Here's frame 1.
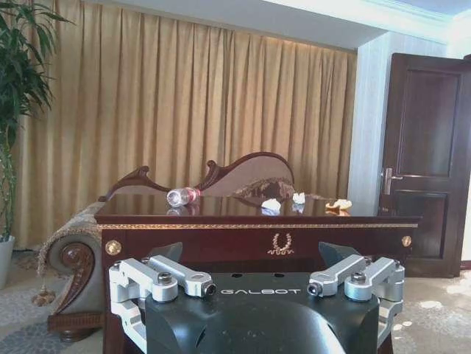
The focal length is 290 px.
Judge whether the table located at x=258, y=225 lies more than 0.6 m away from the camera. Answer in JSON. {"result": true}
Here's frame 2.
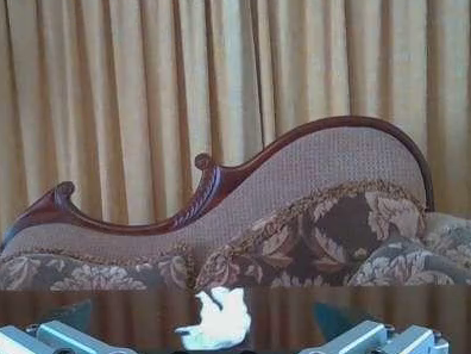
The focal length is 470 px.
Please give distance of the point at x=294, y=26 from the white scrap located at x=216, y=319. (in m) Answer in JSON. {"result_m": 2.07}
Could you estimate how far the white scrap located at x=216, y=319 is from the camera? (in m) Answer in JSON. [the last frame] {"result_m": 0.43}
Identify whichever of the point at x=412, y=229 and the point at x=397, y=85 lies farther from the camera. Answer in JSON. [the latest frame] {"result": "point at x=397, y=85"}
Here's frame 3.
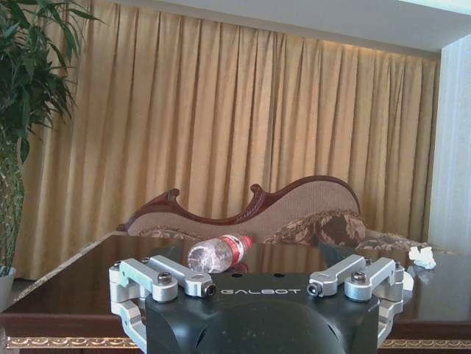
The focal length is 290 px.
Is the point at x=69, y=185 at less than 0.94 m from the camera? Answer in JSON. {"result": false}
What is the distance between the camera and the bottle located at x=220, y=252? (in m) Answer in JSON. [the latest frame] {"result_m": 0.50}
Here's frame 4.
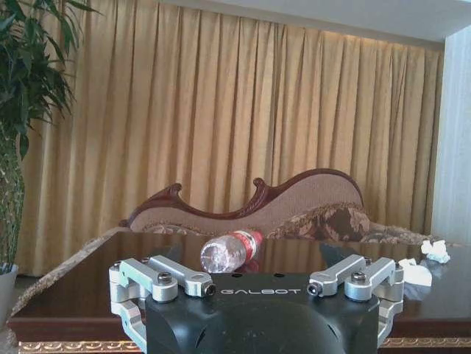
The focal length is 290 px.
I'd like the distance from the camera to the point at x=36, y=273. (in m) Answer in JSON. {"result_m": 2.28}
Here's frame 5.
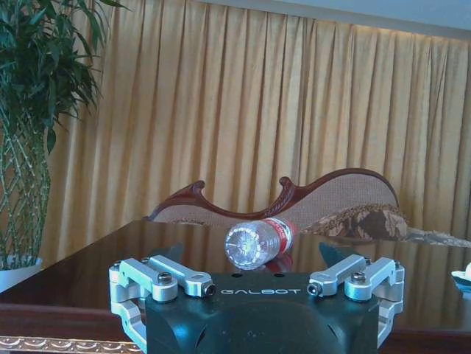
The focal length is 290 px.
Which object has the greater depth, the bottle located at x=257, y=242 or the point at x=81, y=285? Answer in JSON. {"result": "bottle located at x=257, y=242"}
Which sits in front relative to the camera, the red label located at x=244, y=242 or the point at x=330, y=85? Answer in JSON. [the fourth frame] {"result": "red label located at x=244, y=242"}
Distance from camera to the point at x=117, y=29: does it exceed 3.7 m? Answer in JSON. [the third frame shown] {"result": false}
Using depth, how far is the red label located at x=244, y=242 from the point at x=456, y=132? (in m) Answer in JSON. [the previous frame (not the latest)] {"result_m": 2.45}
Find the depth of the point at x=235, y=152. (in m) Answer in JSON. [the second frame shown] {"result_m": 2.24}
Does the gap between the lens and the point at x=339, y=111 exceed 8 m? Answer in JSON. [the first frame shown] {"result": false}
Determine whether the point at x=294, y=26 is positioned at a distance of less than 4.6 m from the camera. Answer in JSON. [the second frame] {"result": true}
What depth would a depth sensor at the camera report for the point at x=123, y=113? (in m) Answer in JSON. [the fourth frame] {"result_m": 2.35}
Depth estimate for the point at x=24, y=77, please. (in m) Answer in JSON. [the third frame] {"result_m": 1.59}
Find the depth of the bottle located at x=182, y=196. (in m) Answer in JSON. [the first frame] {"result_m": 1.01}
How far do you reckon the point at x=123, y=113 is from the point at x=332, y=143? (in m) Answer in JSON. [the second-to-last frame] {"result_m": 1.87}
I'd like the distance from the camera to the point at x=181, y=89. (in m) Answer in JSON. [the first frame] {"result_m": 2.93}
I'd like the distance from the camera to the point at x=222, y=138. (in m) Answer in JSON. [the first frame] {"result_m": 3.12}
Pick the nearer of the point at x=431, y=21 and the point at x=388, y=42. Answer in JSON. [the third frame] {"result": "point at x=431, y=21"}
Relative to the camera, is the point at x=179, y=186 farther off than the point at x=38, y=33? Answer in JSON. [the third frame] {"result": true}
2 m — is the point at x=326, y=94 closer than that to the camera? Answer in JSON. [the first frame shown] {"result": false}
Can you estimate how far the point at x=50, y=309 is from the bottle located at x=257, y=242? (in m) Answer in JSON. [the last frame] {"result_m": 0.23}
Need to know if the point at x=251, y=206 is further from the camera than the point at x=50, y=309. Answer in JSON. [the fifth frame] {"result": true}
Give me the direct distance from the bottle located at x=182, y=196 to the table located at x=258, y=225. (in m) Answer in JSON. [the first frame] {"result_m": 0.28}
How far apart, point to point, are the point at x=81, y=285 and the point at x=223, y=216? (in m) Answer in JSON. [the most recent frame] {"result_m": 1.56}
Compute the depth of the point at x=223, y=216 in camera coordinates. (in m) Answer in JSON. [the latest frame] {"result_m": 1.85}
